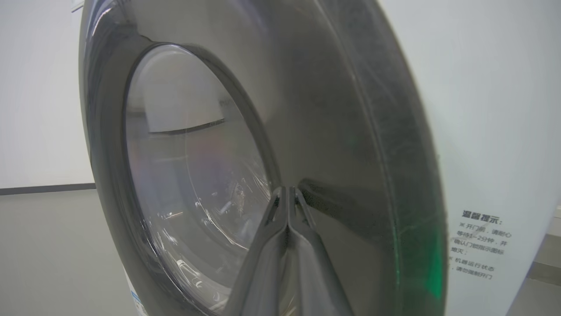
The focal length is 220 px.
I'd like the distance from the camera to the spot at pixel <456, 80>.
approx. 10.7 centimetres
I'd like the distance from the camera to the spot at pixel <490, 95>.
approx. 10.1 centimetres
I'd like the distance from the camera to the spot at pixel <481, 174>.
approx. 11.0 centimetres
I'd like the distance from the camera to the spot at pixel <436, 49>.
approx. 10.9 centimetres
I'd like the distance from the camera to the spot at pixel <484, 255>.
approx. 11.5 centimetres
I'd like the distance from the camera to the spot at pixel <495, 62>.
approx. 9.8 centimetres
